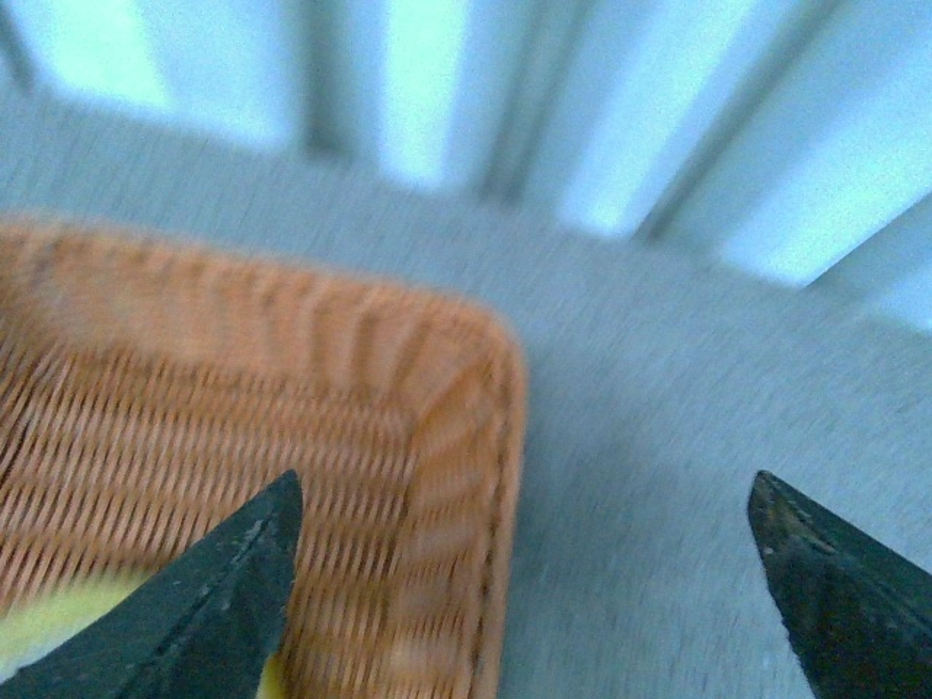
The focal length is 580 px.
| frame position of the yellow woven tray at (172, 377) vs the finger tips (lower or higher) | Higher. |
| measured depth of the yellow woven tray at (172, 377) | 276 mm. |
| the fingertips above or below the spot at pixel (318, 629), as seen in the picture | Above. |
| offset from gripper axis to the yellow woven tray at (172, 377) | 149 mm left, 77 mm down. |
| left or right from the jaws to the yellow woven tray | Left. |
